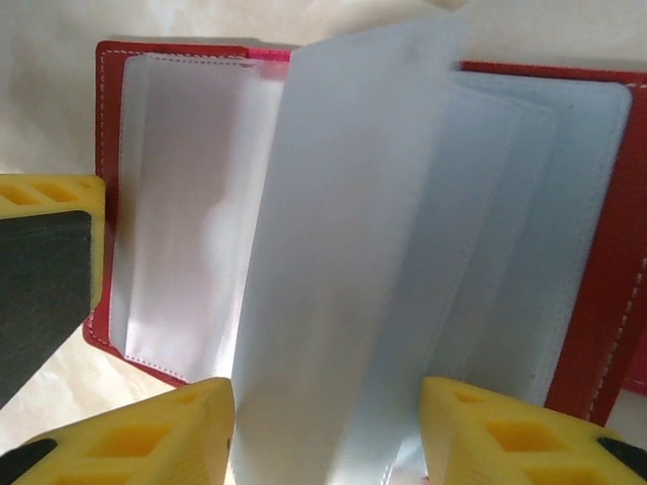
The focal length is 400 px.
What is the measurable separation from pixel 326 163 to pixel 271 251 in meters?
0.025

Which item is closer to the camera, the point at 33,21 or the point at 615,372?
the point at 615,372

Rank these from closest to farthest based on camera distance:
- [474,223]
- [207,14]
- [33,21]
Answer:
[474,223] → [207,14] → [33,21]

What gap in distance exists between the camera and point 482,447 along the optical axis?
6.1 centimetres

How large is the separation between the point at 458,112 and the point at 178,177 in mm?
85

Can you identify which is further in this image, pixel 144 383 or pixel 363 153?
pixel 144 383

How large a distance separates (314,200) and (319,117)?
0.018 metres

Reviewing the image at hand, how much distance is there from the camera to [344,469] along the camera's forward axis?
9.6cm

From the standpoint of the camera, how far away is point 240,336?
0.102 metres

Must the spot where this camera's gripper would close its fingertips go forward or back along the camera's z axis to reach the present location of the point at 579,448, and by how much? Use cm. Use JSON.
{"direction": "back", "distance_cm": 3.3}

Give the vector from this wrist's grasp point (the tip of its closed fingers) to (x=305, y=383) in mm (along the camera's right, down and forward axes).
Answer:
(-5, -3, 2)

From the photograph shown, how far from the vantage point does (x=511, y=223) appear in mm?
86

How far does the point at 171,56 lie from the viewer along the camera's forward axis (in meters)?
0.119

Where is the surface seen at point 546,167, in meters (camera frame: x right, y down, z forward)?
(0.047, -0.017, 0.084)

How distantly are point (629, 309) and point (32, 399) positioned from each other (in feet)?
0.742

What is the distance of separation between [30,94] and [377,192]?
0.143 m

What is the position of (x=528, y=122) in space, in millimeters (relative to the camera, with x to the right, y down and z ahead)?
(43, -26, 84)

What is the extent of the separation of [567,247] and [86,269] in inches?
4.66

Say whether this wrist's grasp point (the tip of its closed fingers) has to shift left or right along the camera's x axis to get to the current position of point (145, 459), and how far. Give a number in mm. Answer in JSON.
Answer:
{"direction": "left", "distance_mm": 28}

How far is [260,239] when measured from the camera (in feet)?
0.321

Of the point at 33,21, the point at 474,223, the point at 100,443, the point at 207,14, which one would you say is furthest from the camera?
the point at 33,21

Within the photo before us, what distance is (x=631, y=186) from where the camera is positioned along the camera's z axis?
7.8 cm

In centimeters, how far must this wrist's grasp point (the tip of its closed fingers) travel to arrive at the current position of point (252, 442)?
2.5

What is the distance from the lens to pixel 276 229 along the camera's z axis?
9.5 centimetres

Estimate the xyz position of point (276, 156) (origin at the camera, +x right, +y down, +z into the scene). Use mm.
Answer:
(-11, -21, 94)

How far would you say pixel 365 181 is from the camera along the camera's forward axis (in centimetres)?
8.6

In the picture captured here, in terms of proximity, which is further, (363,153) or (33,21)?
(33,21)
